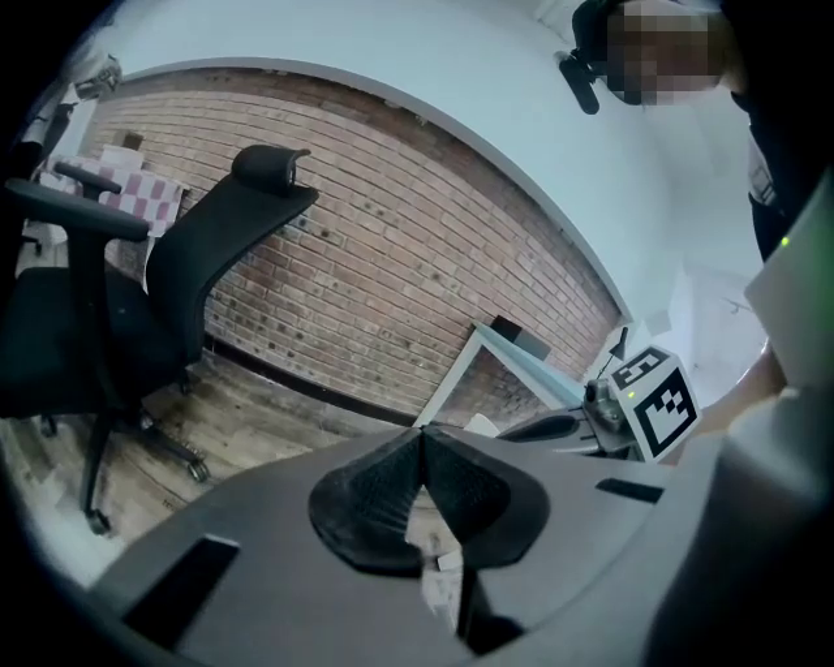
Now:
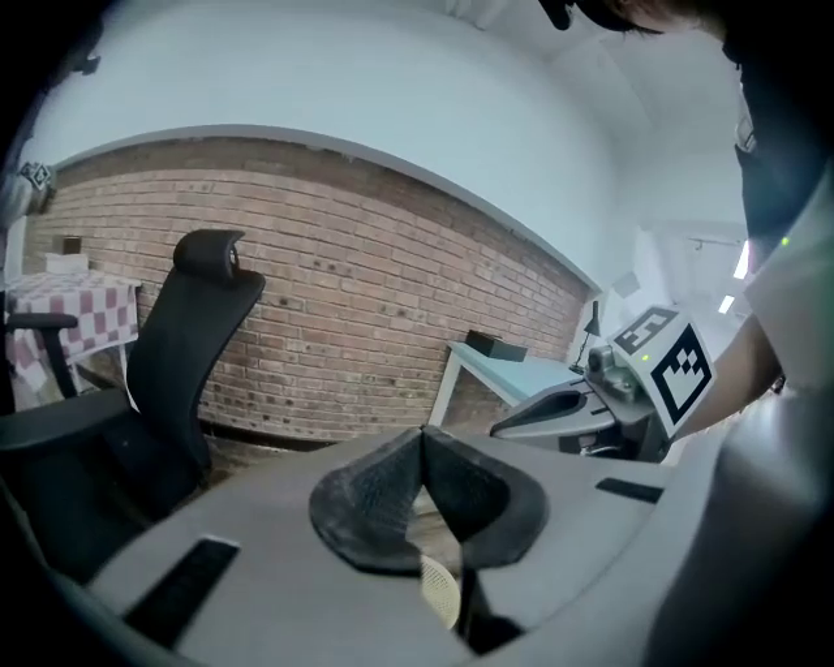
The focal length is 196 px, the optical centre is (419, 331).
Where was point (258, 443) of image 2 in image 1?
[255, 370]
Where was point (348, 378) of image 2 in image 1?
[365, 327]
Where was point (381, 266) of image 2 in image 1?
[428, 225]
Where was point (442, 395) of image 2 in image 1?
[452, 374]
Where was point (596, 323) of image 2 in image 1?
[621, 349]
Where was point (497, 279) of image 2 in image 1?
[536, 273]
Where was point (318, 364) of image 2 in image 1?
[340, 304]
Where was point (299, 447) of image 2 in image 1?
[294, 385]
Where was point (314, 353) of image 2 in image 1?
[339, 292]
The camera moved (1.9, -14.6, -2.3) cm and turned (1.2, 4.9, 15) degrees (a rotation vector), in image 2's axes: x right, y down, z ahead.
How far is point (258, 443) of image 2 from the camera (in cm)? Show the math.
Match in image 1: (255, 370)
Lens distortion: too large to triangulate
Depth ~ 78.8 cm
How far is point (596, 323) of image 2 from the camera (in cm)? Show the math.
Match in image 1: (621, 349)
Lens distortion: too large to triangulate
Depth ~ 105.6 cm
